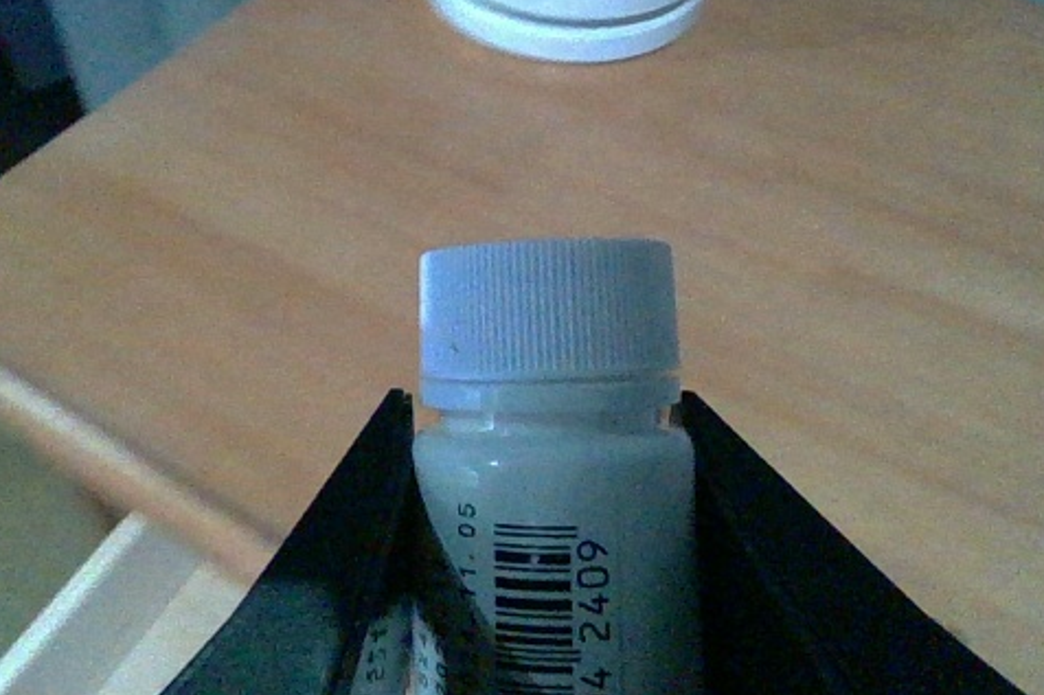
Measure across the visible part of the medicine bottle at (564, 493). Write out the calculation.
Actual size ≈ 2.5 cm
Edges: (422, 493), (691, 493)
Size in pixels = 691 - 422 = 269 px
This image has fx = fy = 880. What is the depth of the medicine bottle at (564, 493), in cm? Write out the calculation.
Distance = focal length · actual size / size in pixels = 880 · 2.5 / 269 = 8.2 cm
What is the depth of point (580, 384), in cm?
8.1
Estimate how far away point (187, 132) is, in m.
0.323
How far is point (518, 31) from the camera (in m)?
0.348
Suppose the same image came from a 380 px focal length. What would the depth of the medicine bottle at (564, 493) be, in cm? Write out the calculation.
Distance = focal length · actual size / size in pixels = 380 · 2.5 / 269 = 3.5 cm
